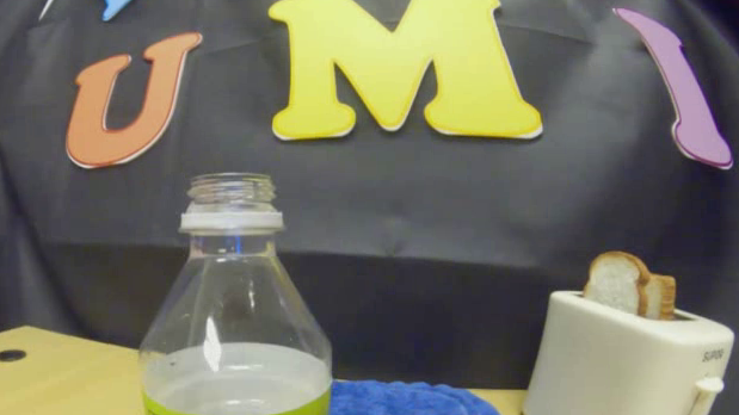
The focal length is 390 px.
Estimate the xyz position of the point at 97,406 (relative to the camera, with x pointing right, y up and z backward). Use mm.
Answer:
(-284, -236, -278)

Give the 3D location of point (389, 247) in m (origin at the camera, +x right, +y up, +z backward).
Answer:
(0.025, -0.053, -0.459)

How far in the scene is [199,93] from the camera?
563 mm

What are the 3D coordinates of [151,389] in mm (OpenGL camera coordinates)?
(-58, -55, -80)

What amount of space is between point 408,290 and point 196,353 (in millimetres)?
383

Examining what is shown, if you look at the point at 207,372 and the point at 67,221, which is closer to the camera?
the point at 207,372

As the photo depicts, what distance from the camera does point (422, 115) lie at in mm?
484

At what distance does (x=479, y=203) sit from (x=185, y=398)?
0.420m

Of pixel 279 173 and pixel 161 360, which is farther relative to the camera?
pixel 279 173

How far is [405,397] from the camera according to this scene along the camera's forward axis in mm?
369

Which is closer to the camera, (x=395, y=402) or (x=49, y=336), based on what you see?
(x=395, y=402)

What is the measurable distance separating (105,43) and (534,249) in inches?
37.20

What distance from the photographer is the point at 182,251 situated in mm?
507

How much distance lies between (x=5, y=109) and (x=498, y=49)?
118.1 centimetres

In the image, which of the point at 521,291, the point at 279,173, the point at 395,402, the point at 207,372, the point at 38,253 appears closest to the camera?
the point at 207,372

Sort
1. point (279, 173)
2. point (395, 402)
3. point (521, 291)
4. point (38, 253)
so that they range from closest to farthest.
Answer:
1. point (395, 402)
2. point (521, 291)
3. point (279, 173)
4. point (38, 253)

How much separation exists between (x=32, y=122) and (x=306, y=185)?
76.1cm

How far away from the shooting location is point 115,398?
30.5 cm

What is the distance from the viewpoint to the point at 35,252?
0.583 metres

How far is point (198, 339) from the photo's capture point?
8.8cm

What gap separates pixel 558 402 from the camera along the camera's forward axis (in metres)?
0.298

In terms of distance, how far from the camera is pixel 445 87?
484mm

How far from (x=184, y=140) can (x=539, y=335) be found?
593 millimetres
